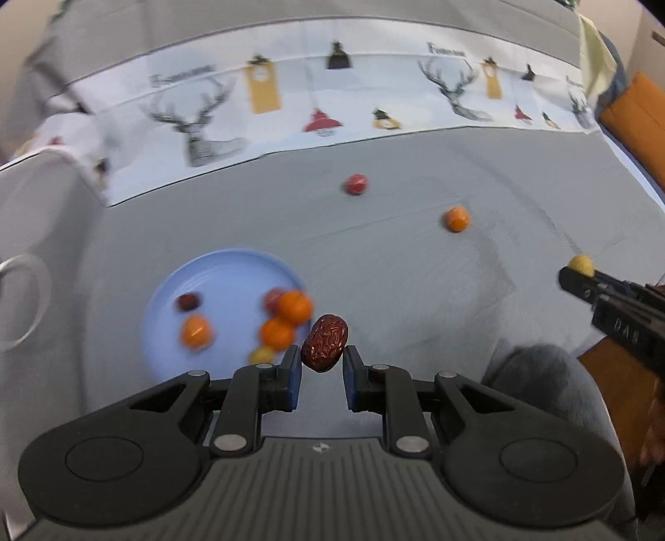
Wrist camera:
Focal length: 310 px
Compute the depth of the spot at (386,197) in camera coordinates. Use a full sentence. The distance from the camera to the spot at (386,197) is 46.4 centimeters.
Report the depth value at the spot at (482,241). Use a full sentence. The spot at (482,241) sits 41.3 centimeters from the camera.
distance camera the spot at (239,162)
Use a full sentence. The camera sees the spot at (239,162) at a depth of 51.2 centimeters.
Tell me: the spot at (342,112) or the spot at (340,251), which is nearer the camera? Use a full sentence. Looking at the spot at (342,112) and the spot at (340,251), what sits nearer the lens is the spot at (340,251).
Using depth, how far is the spot at (386,197) from the spot at (342,112)? Use a full sentence. The vector from the spot at (386,197) to the spot at (342,112) has a length of 25.3 centimeters.
The spot at (324,63) — depth? Use a full sentence. The z-distance from the camera to the spot at (324,63) is 53.1 centimeters.
30 centimeters — is the spot at (336,78) closer than that to the camera? no
how far apart the spot at (482,241) and the spot at (336,78)
Use a full sentence. A straight line from the spot at (482,241) to the spot at (336,78) would be 44.5 centimeters long.
